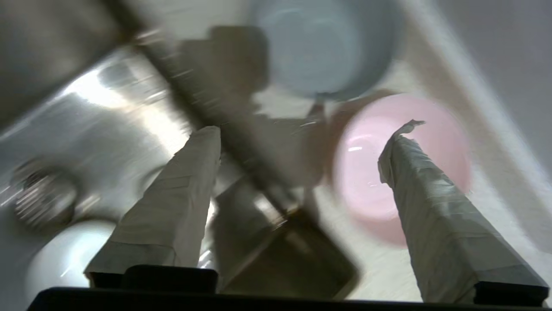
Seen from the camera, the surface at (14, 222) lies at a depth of 398 mm.
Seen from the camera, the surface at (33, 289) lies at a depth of 395 mm.
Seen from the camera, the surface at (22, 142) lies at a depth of 405 mm.
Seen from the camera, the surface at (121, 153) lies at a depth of 422 mm.
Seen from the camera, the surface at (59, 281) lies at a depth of 391 mm.
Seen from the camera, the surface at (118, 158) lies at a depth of 421 mm.
